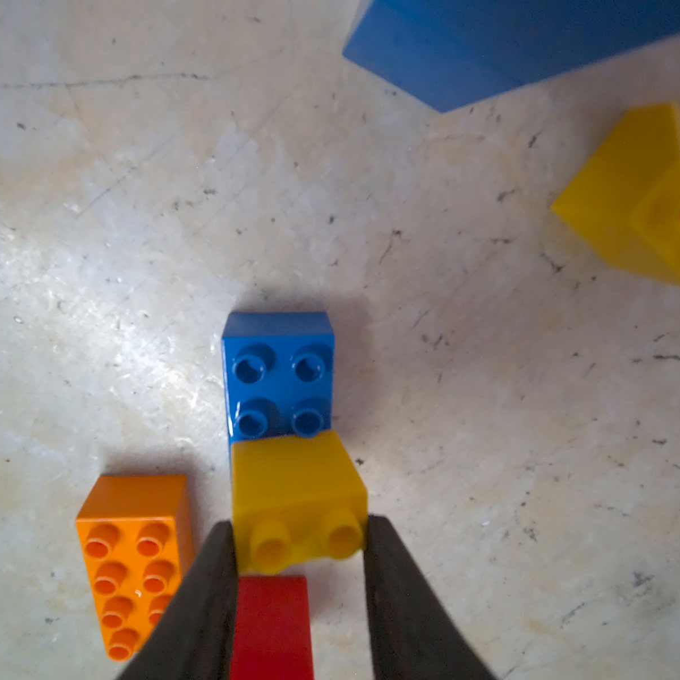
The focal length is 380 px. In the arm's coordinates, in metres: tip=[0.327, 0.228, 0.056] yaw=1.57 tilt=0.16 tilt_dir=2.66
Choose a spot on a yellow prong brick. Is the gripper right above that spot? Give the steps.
Yellow prong brick: at (297, 484)
Where the gripper would land: (299, 551)
Error right in the image ≈ 0.000 m
Error up in the image ≈ 0.016 m
Image right, in the arm's axes = (cos(yaw), sin(yaw)) = (cos(1.57), sin(1.57)) = (0.001, 1.000)
Image up, in the arm's axes = (-sin(yaw), cos(yaw)) = (-1.000, 0.001)
Move = error right × image right + error up × image up = 0.000 × (0.001, 1.000) + 0.016 × (-1.000, 0.001) = (-0.016, 0.000) m
Target = tip + move = (0.327, 0.228) + (-0.016, 0.000) = (0.311, 0.228) m
Distance to move = √((-0.016)² + 0.000²) = 0.016 m
Lined up (within 0.02 m)? 0.016 < 0.02, so yes
